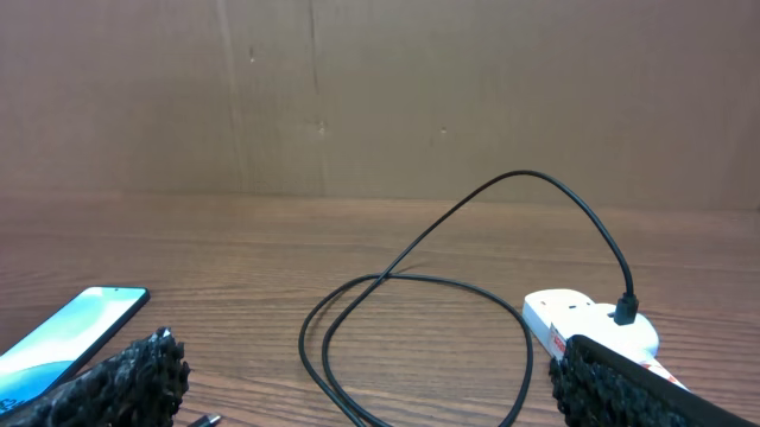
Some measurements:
the phone at <49, 356> L/R of the fingertips: Left.
forward distance from the fingertips along the tool axis to the phone at <49, 356>: 17.4 cm.
the phone at <49, 356> up/down offset (gripper frame): 18.0 cm down.
